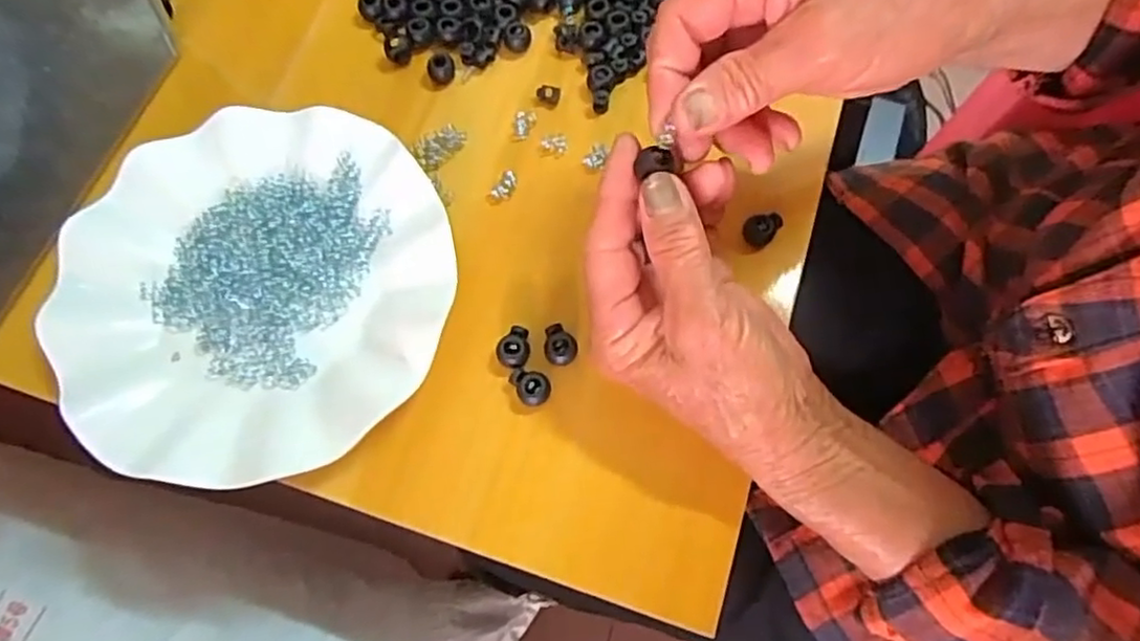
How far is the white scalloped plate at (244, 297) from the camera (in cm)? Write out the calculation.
Opposite edges: (42, 305), (453, 302)
True span: about 19.6 cm
Apparent span = sqrt((453 - 42)^2 + (305 - 302)^2) = 411 px
Focal length: about 680 px
Depth = focal length * true span / apparent span = 680 * 19.6 / 411 = 32.4 cm
